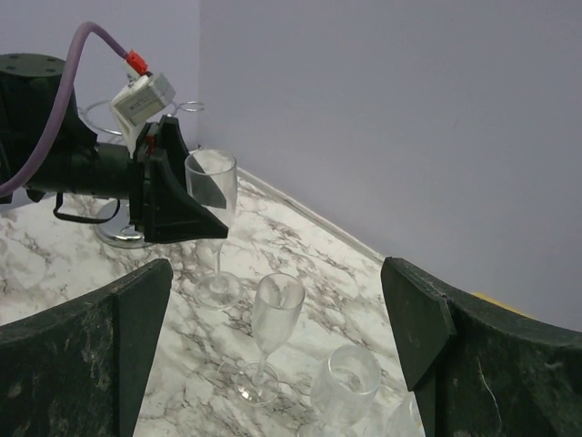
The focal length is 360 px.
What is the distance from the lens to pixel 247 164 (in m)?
0.977

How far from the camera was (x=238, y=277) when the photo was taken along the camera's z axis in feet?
2.214

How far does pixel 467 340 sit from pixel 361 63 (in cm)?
67.9

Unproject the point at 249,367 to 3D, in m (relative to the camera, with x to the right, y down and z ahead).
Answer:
(-0.065, 0.222, 0.539)

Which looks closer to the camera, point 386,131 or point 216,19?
point 386,131

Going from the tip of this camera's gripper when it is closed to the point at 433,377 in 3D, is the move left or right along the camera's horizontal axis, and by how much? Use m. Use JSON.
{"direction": "right", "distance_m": 0.046}

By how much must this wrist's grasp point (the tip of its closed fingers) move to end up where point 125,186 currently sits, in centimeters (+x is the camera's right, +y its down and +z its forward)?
(-15.9, -5.2, 20.4)

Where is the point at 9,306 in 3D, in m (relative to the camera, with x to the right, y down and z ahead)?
(-0.432, 0.131, 0.539)

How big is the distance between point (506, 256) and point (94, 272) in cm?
73.7

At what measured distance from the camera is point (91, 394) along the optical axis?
8.8cm

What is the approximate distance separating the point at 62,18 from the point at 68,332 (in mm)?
780

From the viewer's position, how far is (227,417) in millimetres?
478

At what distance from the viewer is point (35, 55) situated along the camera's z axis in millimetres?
315

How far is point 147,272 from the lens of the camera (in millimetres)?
125

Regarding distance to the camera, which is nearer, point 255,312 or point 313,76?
point 255,312

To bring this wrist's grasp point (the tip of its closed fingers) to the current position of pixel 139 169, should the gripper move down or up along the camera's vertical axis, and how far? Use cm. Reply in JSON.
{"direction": "up", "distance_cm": 6.5}

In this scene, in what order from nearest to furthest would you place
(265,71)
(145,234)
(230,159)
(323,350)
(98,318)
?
(98,318)
(145,234)
(230,159)
(323,350)
(265,71)

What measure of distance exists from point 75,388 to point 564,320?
0.752m

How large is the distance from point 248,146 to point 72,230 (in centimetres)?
46.0

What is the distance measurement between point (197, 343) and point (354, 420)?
0.271 meters

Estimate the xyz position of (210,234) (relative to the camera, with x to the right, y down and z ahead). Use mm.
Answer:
(-89, 15, 390)

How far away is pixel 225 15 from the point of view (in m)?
0.818

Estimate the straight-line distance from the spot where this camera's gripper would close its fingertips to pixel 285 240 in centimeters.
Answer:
63.3

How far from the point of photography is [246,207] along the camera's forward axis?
850 millimetres

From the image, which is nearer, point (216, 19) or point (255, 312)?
point (255, 312)

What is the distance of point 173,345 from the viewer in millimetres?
543

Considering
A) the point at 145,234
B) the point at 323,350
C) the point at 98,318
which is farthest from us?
the point at 323,350
